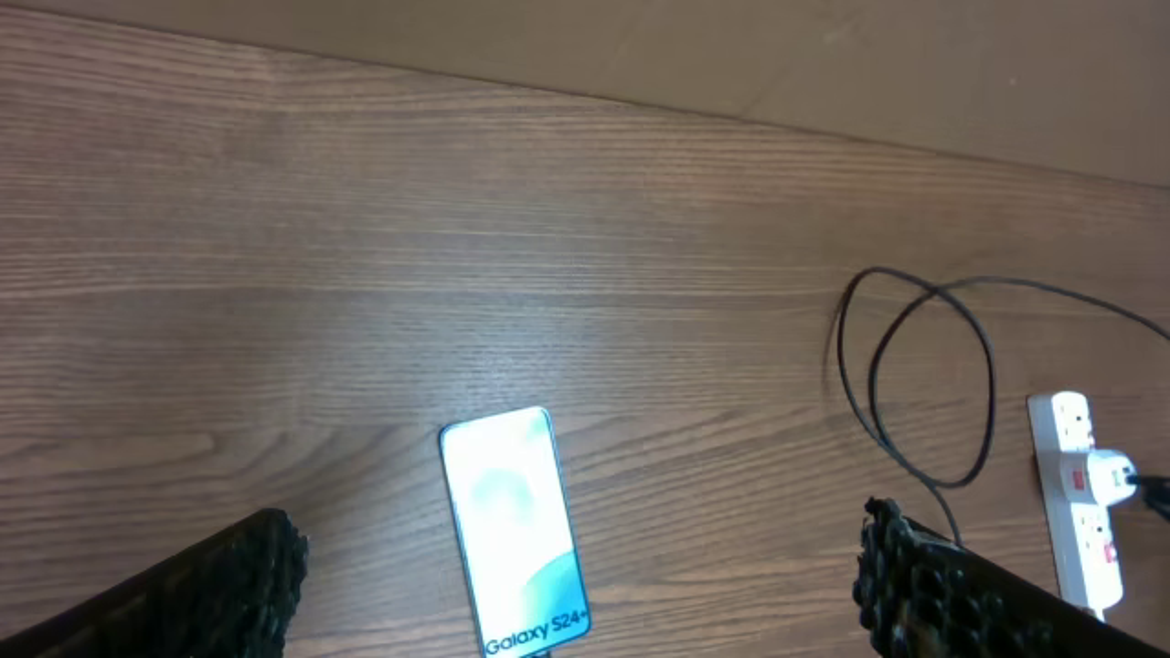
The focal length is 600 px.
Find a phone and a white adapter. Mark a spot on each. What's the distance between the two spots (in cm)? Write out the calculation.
Phone: at (509, 503), depth ≈ 39.8 cm
White adapter: at (1086, 474), depth ≈ 55.4 cm
Difference across the image ≈ 52.4 cm
Depth difference = 55.4 - 39.8 = 15.6 cm
Distance = sqrt(difference across the image^2 + depth difference^2) = sqrt(52.4^2 + 15.6^2) = 54.7 cm
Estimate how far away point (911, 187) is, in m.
0.60
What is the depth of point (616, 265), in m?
0.47
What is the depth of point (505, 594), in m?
0.39
